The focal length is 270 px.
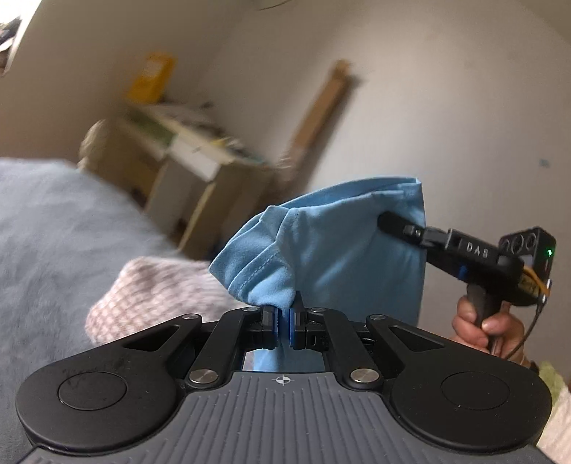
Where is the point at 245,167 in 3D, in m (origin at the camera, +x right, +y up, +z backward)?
(-0.183, 0.294, -1.208)

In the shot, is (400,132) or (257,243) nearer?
(257,243)

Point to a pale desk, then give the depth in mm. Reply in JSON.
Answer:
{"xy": [196, 158], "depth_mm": 1062}

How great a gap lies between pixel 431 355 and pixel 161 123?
1.35m

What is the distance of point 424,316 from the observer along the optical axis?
50.45 inches

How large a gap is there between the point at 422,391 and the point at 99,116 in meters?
1.55

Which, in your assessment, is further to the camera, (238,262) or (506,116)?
(506,116)

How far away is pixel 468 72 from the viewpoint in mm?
1058

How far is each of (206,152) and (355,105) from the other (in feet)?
2.59

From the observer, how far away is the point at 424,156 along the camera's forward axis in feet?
3.96

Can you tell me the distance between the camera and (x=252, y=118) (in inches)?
55.86

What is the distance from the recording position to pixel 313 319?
0.11 metres

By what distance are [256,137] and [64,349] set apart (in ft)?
4.46

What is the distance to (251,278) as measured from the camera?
0.498 feet

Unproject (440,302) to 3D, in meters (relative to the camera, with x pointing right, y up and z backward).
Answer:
(0.827, -0.370, -1.251)

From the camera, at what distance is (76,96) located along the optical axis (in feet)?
2.93

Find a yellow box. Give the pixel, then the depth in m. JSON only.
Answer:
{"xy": [152, 79], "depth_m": 1.075}

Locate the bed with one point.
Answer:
(47,227)

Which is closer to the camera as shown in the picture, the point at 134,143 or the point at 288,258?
the point at 288,258

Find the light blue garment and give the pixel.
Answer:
[330,249]

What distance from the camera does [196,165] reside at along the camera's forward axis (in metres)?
1.07
